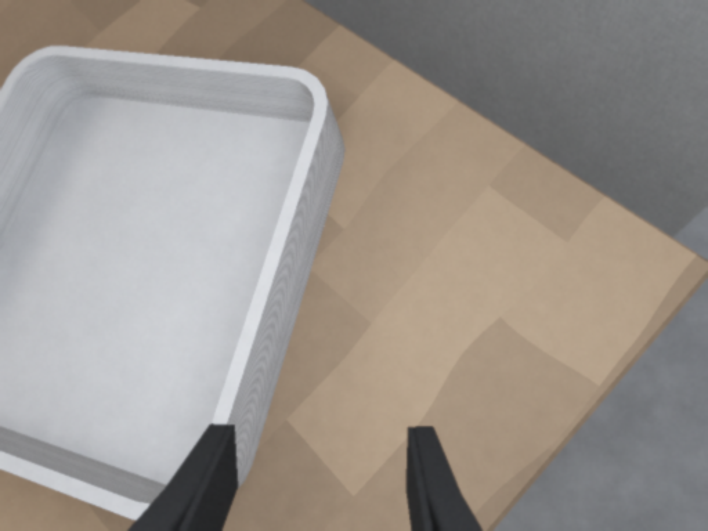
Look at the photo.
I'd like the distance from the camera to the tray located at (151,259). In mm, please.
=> 245 mm
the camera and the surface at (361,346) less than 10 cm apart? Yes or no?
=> no
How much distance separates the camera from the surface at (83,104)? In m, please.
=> 0.288 m
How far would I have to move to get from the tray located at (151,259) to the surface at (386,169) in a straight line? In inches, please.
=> 4.9 in
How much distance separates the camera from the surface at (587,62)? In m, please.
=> 0.563 m
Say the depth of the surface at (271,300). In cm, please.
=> 19.4 cm
